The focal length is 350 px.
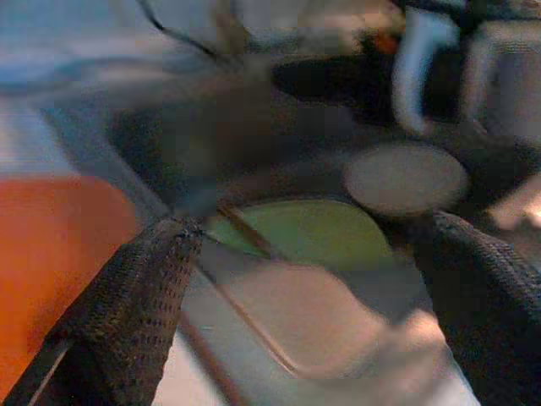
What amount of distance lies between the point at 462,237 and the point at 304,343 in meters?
0.077

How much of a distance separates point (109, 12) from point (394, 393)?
19.09 inches

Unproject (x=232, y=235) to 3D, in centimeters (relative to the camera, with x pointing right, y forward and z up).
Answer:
(-5.2, 42.2, -3.9)

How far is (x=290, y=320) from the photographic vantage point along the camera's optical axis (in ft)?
0.460

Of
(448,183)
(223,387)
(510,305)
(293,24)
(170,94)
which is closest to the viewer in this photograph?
(510,305)

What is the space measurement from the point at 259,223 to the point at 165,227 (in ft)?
1.181

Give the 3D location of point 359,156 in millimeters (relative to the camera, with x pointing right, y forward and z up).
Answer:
(136, 545, 77)

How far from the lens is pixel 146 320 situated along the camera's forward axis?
6.7 centimetres

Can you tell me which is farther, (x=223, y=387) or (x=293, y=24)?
(x=293, y=24)

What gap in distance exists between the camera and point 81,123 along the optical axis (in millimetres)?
312

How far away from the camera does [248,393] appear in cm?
11.6

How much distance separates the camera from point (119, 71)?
0.430m

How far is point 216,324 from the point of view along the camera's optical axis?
0.139 m

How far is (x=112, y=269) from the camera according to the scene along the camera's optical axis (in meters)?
0.068

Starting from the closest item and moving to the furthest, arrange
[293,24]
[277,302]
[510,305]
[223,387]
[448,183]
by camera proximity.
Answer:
1. [510,305]
2. [223,387]
3. [277,302]
4. [448,183]
5. [293,24]

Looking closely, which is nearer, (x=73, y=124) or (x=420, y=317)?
(x=420, y=317)

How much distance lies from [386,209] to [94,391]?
0.441m

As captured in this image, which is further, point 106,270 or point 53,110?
point 53,110

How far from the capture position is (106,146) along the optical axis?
0.913ft

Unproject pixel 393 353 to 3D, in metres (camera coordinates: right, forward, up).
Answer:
(0.044, 0.127, -0.056)

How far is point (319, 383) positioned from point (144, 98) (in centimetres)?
35.7

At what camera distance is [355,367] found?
0.123 metres
